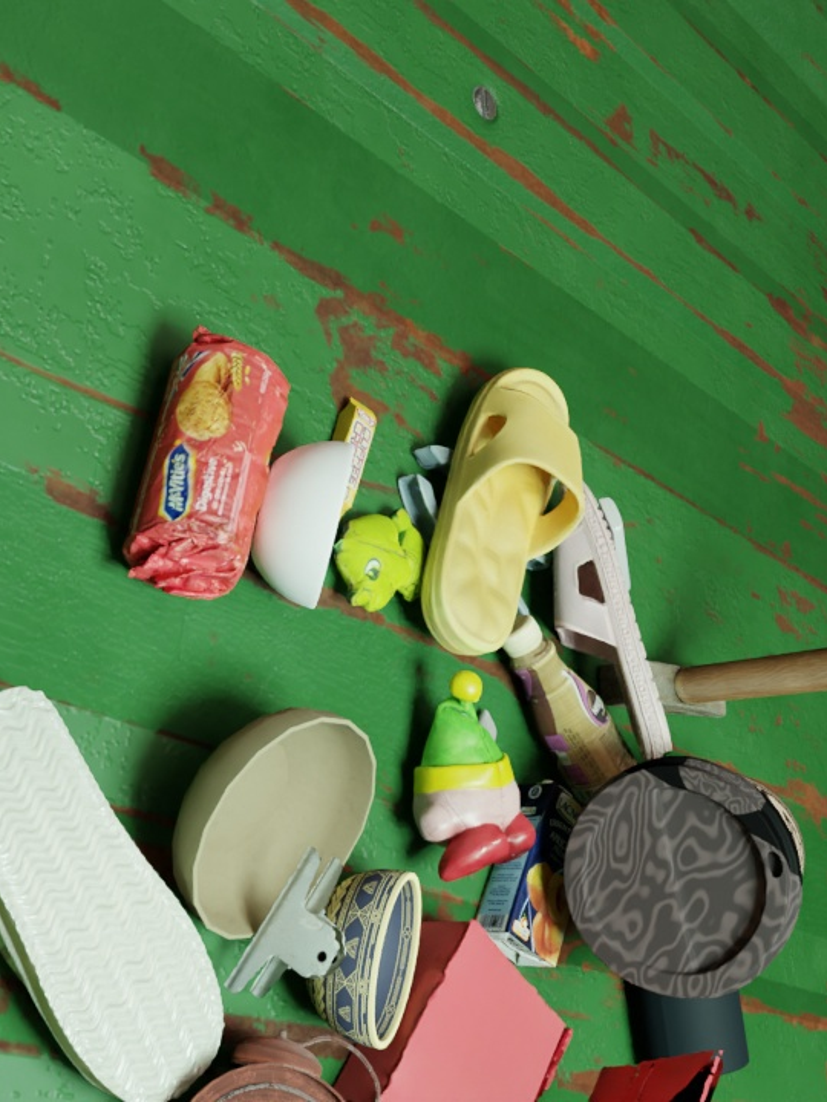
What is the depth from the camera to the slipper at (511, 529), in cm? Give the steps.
Opposite edges: (542, 372), (475, 656)
Physical size across the view ≈ 22.3 cm
Size in the image = √((542 - 475)² + (656 - 372)²) = 292 px
Focal length ≈ 1410 px
Depth = focal length × physical size / size in the image = 1410 × 22.3 / 292 = 107.7 cm
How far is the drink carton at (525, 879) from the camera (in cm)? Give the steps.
Opposite edges: (539, 781), (520, 966)
Physical size across the view ≈ 14.4 cm
Size in the image = √((539 - 520)² + (966 - 781)²) = 186 px
Depth = focal length × physical size / size in the image = 1410 × 14.4 / 186 = 109.2 cm
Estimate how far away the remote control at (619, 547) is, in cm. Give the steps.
Opposite edges: (600, 496), (629, 585)
Physical size across the view ≈ 7.9 cm
Size in the image = √((629 - 600)² + (585 - 496)²) = 94 px
Depth = focal length × physical size / size in the image = 1410 × 7.9 / 94 = 118.5 cm
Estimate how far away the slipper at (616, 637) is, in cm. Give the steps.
Opposite edges: (586, 487), (649, 760)
Physical size across the view ≈ 23.0 cm
Size in the image = √((649 - 586)² + (760 - 487)²) = 280 px
Depth = focal length × physical size / size in the image = 1410 × 23.0 / 280 = 115.8 cm
